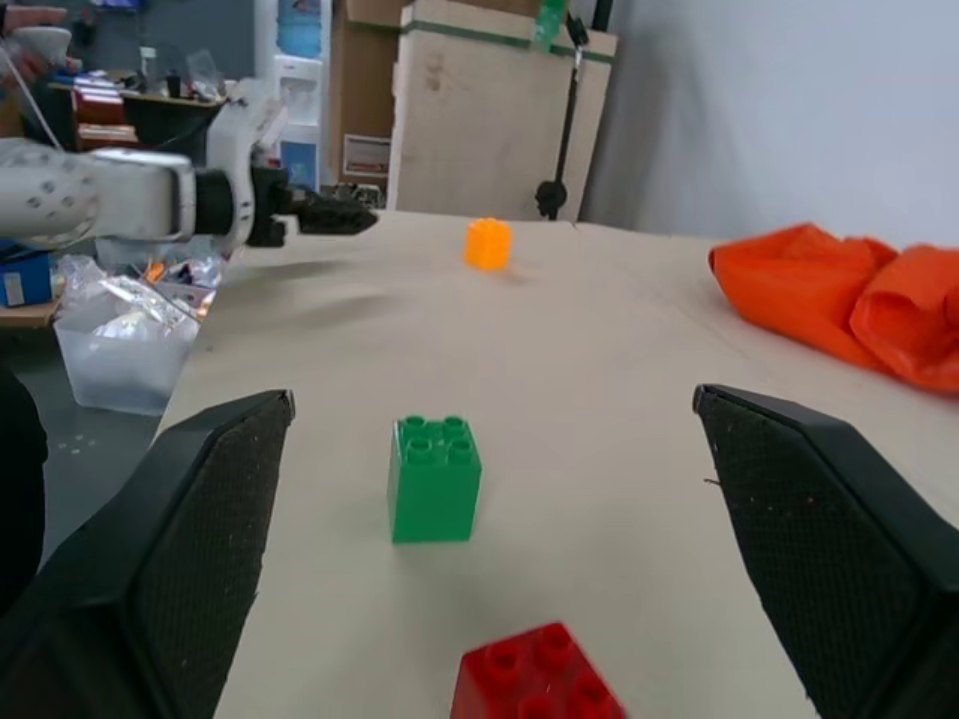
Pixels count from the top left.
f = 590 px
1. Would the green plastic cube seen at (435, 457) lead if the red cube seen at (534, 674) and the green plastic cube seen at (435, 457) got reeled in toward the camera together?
no
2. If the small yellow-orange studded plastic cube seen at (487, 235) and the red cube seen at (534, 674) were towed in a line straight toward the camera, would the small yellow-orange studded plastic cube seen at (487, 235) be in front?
no
